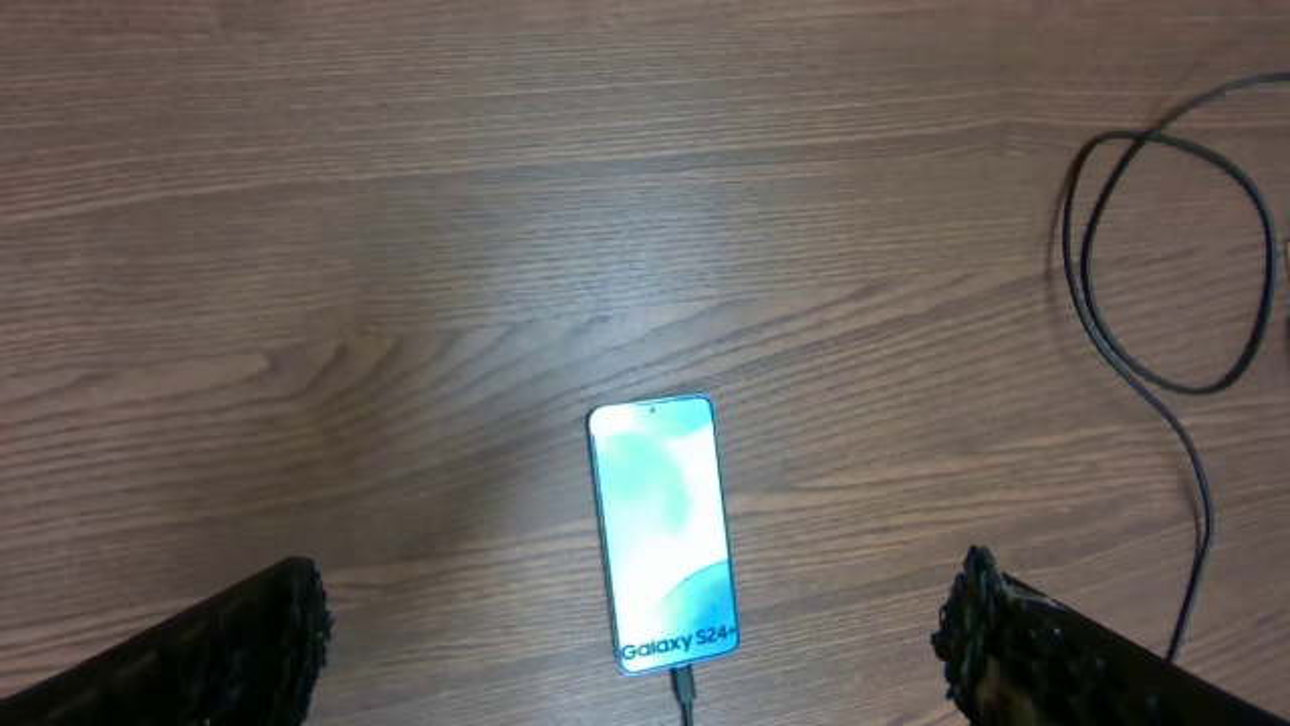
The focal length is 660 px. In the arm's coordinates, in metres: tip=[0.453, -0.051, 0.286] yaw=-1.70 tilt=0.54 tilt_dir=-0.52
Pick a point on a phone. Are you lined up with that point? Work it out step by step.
Phone: at (666, 541)
Going straight down, the gripper lands at: (528, 441)
Gap right in the image: about 0.081 m
Gap up in the image: about -0.059 m
Image right, in the arm's axes = (cos(yaw), sin(yaw)) = (cos(-1.70), sin(-1.70)) = (-0.129, -0.992)
Image up, in the arm's axes = (-sin(yaw), cos(yaw)) = (0.992, -0.129)
Move = gap right * image right + gap up * image up = 0.081 * (-0.129, -0.992) + (-0.059) * (0.992, -0.129) = (-0.069, -0.073) m
Goal = tip + move = (0.453, -0.051) + (-0.069, -0.073) = (0.384, -0.124) m
Length of the move = sqrt((-0.069)^2 + (-0.073)^2) = 0.100 m
Lined up (within 0.02 m)? 0.100 >= 0.02, so no
